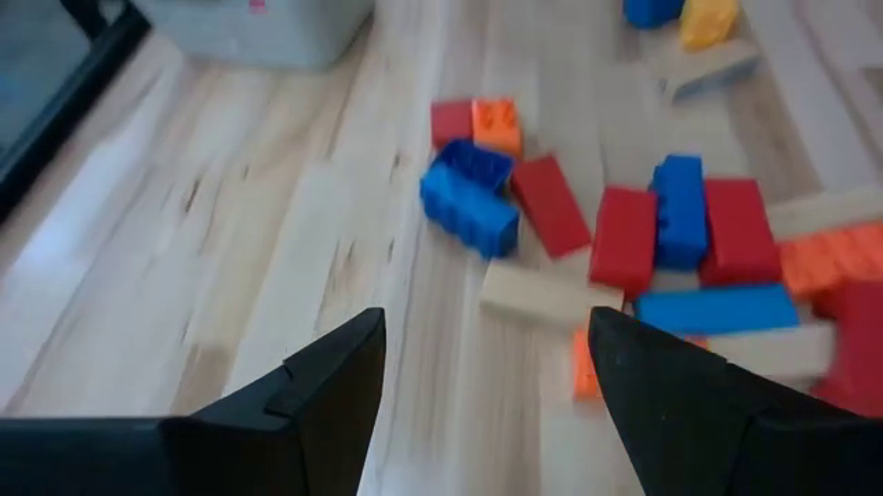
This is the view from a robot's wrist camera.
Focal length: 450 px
> Edge to edge, how wide is the red block near (541, 190)?
around 32 millimeters
> Edge to edge, how wide is the small red cube-like brick near (621, 269)?
around 30 millimeters
> What depth does the camera see the long blue block near (722, 310) at?
around 229 millimeters
> If I'm looking through this camera, how far away is the red block near (541, 190)?
around 280 millimeters
> How long is the red block near (541, 190), measured along its longest visible side?
around 62 millimeters
